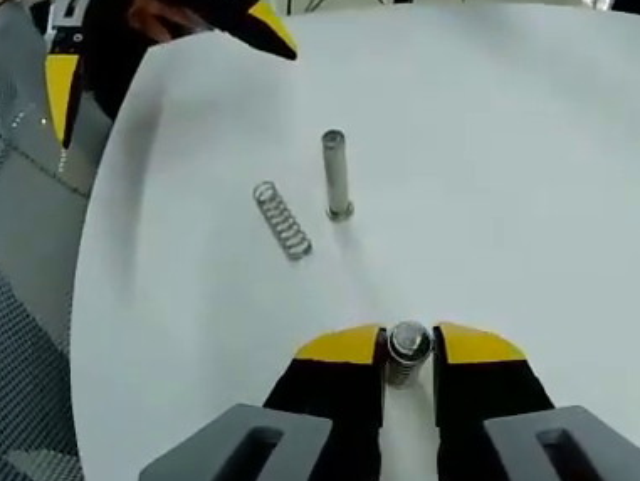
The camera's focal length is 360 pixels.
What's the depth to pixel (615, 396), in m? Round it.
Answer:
Looks like 0.13 metres.
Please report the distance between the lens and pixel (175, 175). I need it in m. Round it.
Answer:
About 0.25 metres from the camera.
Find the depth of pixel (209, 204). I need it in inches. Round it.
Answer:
Around 9 inches.
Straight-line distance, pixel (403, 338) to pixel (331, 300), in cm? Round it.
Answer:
Close to 7 centimetres.
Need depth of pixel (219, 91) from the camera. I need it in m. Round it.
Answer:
Depth: 0.31 metres.
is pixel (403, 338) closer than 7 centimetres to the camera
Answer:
No.
